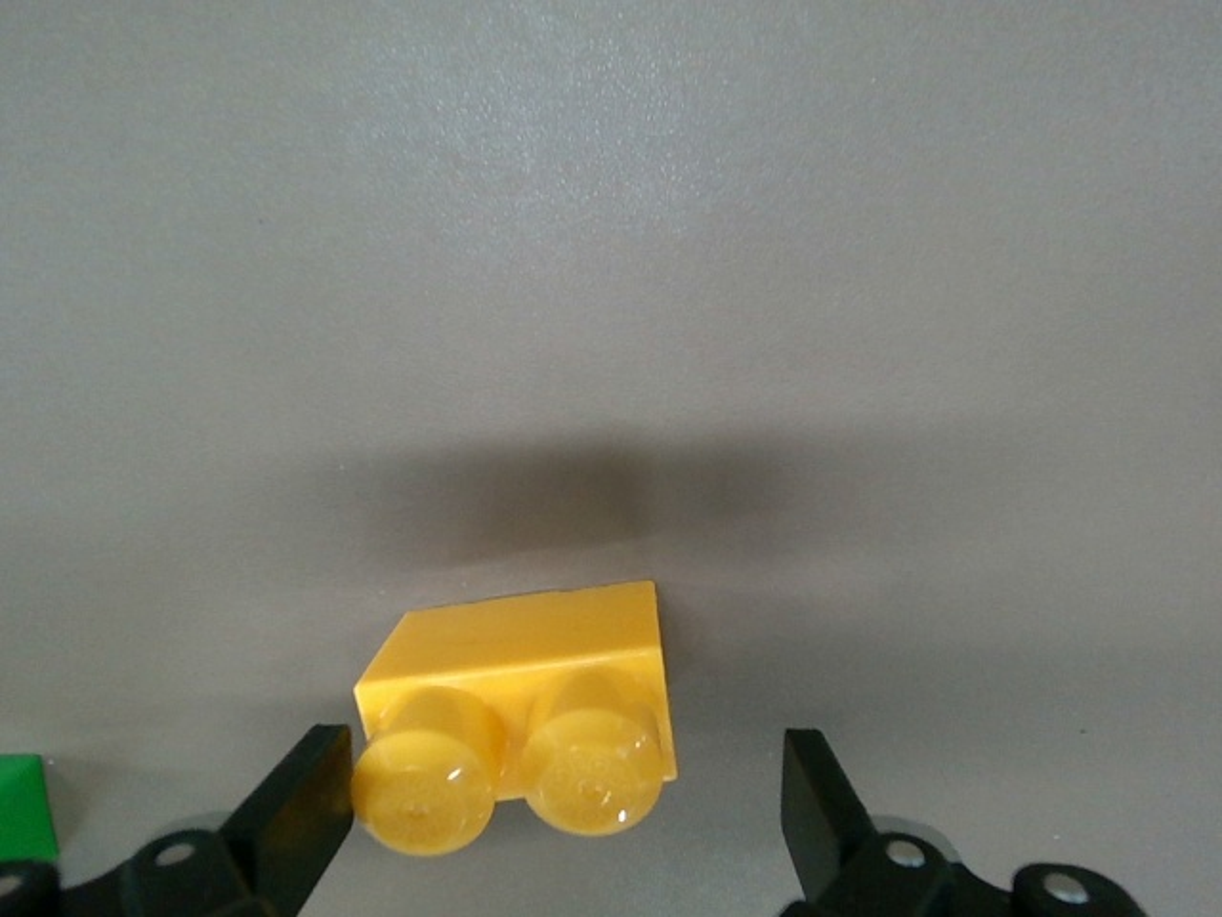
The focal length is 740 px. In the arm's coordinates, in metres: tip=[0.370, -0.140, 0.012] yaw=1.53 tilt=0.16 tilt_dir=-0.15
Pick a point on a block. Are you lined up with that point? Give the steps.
Block: pixel (527, 698)
Where the gripper would land: (577, 693)
Gap right in the picture: about -0.007 m
Gap up in the picture: about 0.022 m
Picture right, in the arm's axes = (cos(yaw), sin(yaw)) = (cos(1.53), sin(1.53)) = (0.041, 0.999)
Picture up, in the arm's axes = (-sin(yaw), cos(yaw)) = (-0.999, 0.041)
Move = gap right * picture right + gap up * picture up = -0.007 * (0.041, 0.999) + 0.022 * (-0.999, 0.041) = (-0.022, -0.006) m
Goal = tip + move = (0.370, -0.140) + (-0.022, -0.006) = (0.348, -0.146) m
Distance to move = sqrt((-0.022)^2 + (-0.006)^2) = 0.023 m
Lined up (within 0.02 m)? 0.023 >= 0.02, so no
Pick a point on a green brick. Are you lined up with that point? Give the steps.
Green brick: pixel (35, 835)
Where the gripper would land: (577, 693)
Gap right in the picture: about -0.140 m
Gap up in the picture: about -0.036 m
Picture right, in the arm's axes = (cos(yaw), sin(yaw)) = (cos(1.53), sin(1.53)) = (0.041, 0.999)
Picture up, in the arm's axes = (-sin(yaw), cos(yaw)) = (-0.999, 0.041)
Move = gap right * picture right + gap up * picture up = -0.140 * (0.041, 0.999) + (-0.036) * (-0.999, 0.041) = (0.030, -0.141) m
Goal = tip + move = (0.370, -0.140) + (0.030, -0.141) = (0.400, -0.281) m
Distance to move = sqrt(0.030^2 + (-0.141)^2) = 0.144 m
Lined up (within 0.02 m)? 0.144 >= 0.02, so no
